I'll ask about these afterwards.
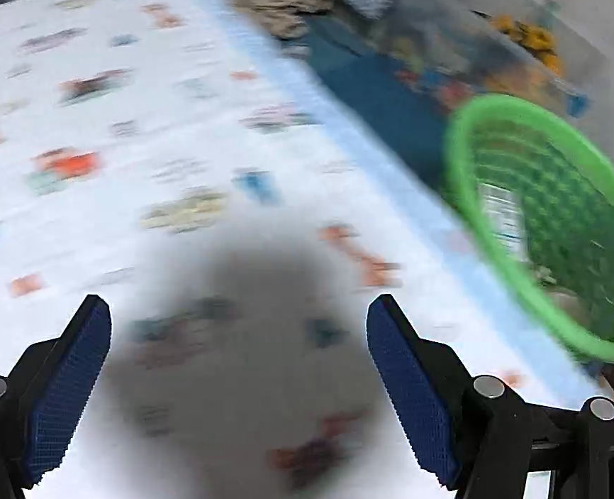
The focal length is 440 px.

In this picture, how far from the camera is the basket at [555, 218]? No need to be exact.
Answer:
448mm
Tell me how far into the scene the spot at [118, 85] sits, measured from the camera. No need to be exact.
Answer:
285mm
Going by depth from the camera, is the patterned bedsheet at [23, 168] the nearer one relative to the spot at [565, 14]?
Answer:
Yes
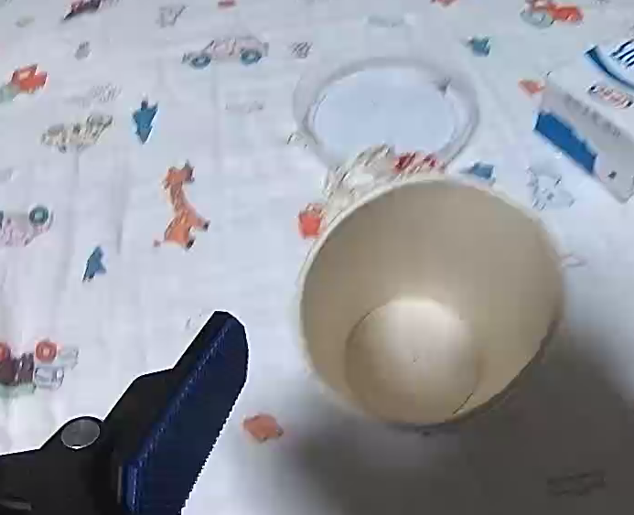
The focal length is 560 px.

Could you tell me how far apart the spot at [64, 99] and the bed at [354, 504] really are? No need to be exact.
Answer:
295mm
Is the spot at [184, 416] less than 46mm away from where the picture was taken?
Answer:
No
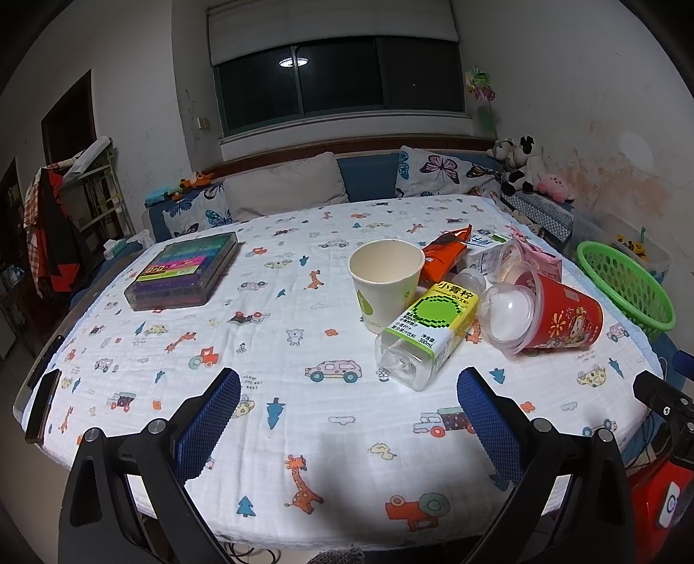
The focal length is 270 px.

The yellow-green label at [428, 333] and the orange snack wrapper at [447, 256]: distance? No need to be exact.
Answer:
112mm
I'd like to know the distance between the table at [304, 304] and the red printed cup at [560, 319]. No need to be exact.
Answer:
299mm
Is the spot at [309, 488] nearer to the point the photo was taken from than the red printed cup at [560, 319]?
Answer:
Yes
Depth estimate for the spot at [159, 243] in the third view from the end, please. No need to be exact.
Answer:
227mm
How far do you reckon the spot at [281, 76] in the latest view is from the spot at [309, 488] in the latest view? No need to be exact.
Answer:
2414mm
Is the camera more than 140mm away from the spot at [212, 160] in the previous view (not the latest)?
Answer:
Yes
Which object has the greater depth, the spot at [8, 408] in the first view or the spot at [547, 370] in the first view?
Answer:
The spot at [547, 370] in the first view
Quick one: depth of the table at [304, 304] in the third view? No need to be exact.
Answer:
349mm
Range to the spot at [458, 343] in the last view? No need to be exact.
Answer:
259mm
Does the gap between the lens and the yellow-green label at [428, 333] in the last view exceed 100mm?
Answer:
Yes
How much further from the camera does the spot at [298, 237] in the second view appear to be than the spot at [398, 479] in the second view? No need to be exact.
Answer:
61mm
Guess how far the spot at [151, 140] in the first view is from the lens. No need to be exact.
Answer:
264mm
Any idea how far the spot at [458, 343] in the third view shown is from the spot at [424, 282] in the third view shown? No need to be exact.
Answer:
78mm
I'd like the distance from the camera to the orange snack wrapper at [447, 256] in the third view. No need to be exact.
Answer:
287mm
